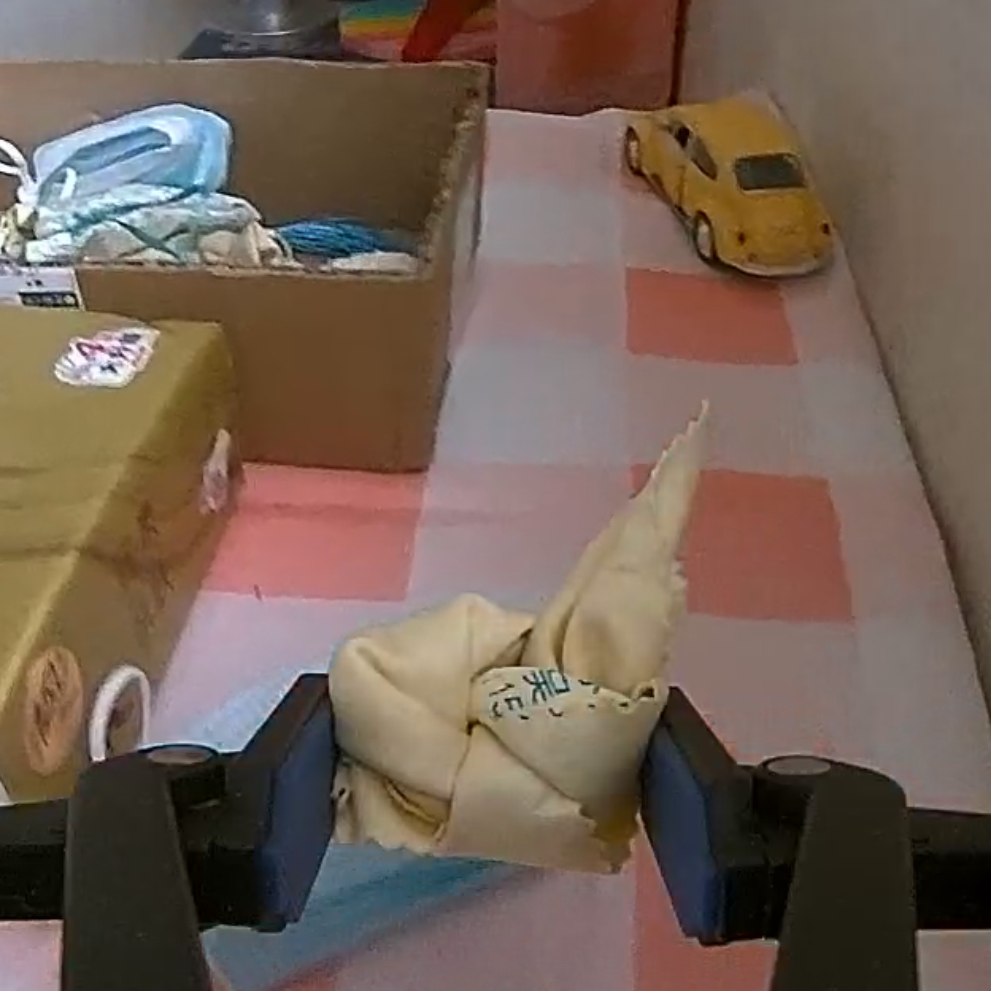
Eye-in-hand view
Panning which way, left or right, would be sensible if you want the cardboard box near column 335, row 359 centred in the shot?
left
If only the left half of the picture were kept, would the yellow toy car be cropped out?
yes
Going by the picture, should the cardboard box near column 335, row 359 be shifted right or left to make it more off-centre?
left
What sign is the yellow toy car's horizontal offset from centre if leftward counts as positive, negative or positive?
negative
